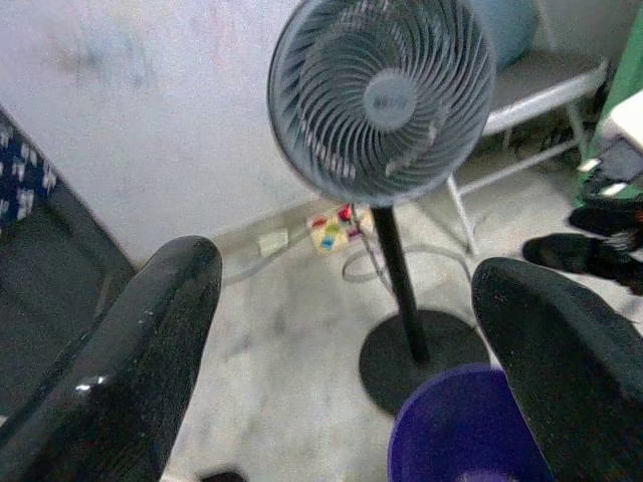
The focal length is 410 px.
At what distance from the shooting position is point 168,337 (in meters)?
0.07

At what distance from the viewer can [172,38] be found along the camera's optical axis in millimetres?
1031

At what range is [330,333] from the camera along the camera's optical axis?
1.03 m

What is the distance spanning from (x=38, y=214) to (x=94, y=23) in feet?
1.60

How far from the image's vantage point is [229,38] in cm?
106.1

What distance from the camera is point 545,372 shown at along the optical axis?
0.07 metres

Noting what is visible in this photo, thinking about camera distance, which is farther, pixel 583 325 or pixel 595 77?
pixel 595 77

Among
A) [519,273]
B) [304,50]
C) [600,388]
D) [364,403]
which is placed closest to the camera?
[600,388]

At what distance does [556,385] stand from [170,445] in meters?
0.07

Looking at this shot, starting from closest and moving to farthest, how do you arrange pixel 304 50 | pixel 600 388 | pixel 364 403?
pixel 600 388 < pixel 304 50 < pixel 364 403

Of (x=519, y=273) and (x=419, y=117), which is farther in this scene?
(x=419, y=117)

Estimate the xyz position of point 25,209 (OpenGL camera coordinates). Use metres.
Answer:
(-0.644, 0.069, -0.880)

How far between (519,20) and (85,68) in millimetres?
1094

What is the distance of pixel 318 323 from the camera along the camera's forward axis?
3.512 ft

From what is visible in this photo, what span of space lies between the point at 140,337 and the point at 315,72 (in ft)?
1.37

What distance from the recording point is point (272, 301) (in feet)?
3.87

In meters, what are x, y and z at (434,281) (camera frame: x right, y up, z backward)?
(0.287, -0.105, -1.062)

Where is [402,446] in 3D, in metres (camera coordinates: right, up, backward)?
(0.107, -0.280, -0.555)

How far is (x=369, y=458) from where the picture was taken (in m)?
0.81

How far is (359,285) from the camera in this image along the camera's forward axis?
44.16 inches

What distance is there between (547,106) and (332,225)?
0.69 m

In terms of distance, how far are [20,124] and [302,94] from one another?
1008 millimetres

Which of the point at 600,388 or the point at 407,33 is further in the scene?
the point at 407,33
